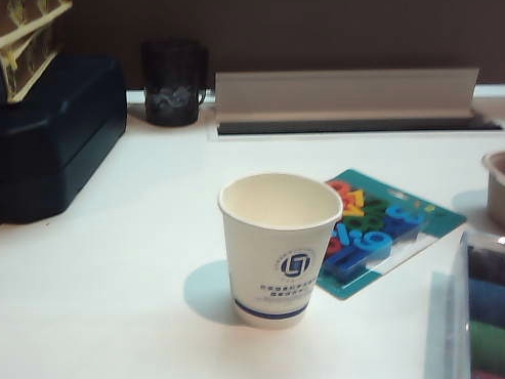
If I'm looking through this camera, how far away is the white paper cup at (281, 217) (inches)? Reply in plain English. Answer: The estimated depth of the white paper cup at (281, 217) from the camera is 12.7 in.
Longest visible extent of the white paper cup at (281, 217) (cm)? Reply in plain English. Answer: Along its longest axis, the white paper cup at (281, 217) measures 10.0 cm.
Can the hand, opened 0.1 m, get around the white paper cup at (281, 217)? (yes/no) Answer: Yes.
